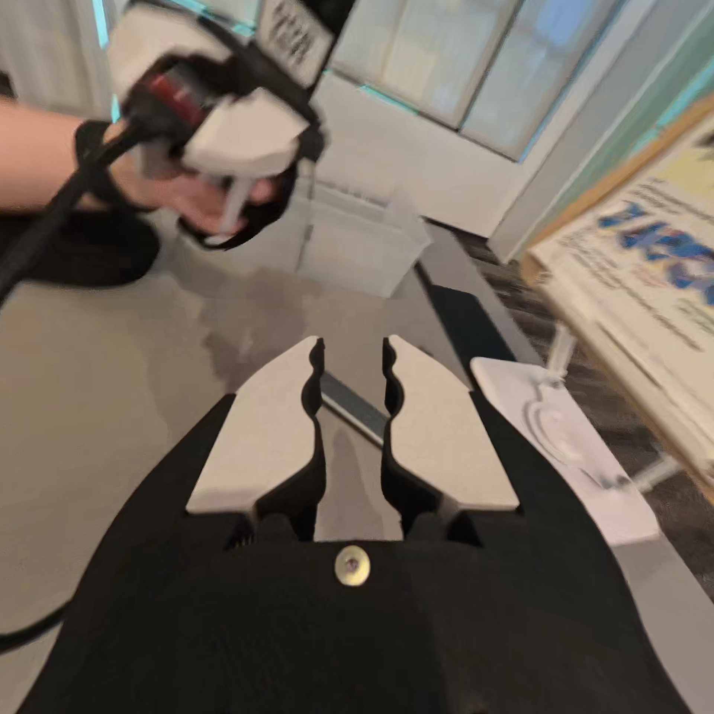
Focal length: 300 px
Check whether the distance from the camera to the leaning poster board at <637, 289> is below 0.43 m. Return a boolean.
True

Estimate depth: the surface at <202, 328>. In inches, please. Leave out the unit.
11.2

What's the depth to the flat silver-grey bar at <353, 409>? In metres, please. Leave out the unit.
0.281

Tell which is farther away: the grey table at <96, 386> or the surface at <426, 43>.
surface at <426, 43>

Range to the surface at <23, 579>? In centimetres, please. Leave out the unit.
14.7

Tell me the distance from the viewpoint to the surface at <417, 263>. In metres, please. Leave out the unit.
0.553

